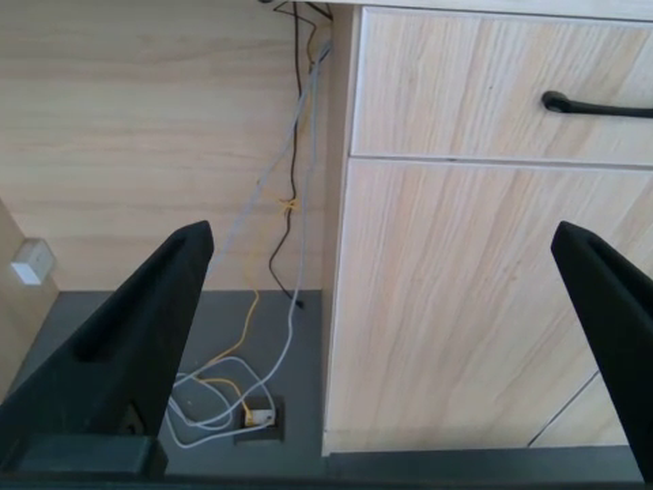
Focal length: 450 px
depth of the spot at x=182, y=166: 40.2 inches
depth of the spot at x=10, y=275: 43.4 inches
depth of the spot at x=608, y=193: 17.6 inches
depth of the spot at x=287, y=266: 48.2 inches
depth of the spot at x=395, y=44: 13.6 inches
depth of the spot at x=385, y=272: 21.0 inches
